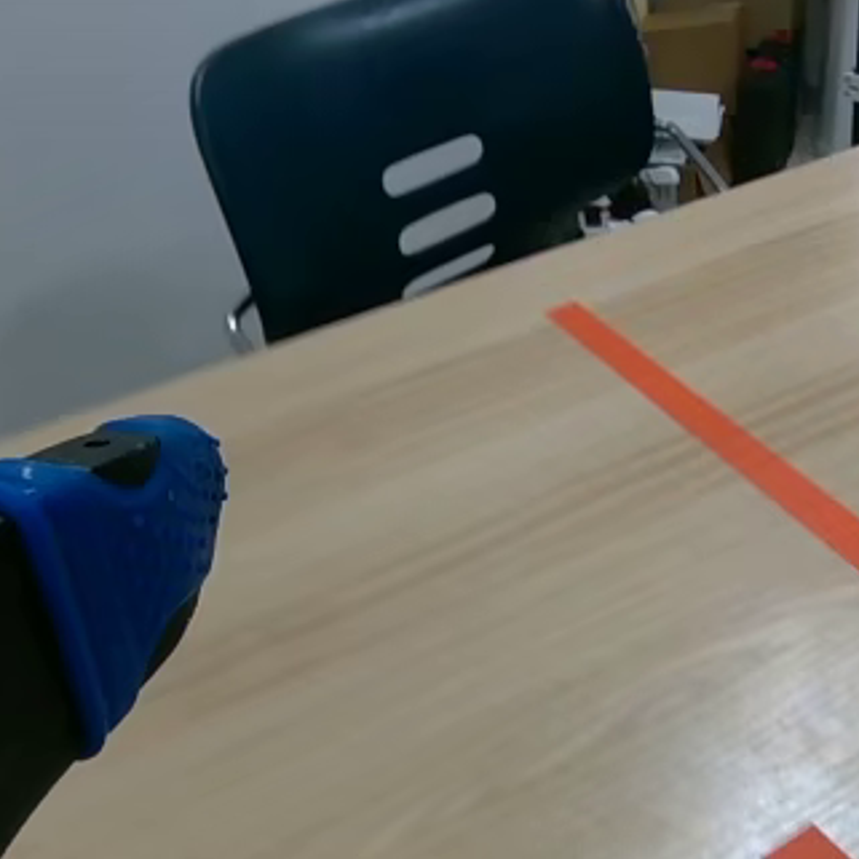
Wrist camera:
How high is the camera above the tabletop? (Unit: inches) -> 10.7 inches
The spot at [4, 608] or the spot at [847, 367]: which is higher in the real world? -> the spot at [4, 608]
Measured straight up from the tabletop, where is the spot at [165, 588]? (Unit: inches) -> 8.1 inches
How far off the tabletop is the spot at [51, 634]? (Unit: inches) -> 8.3 inches
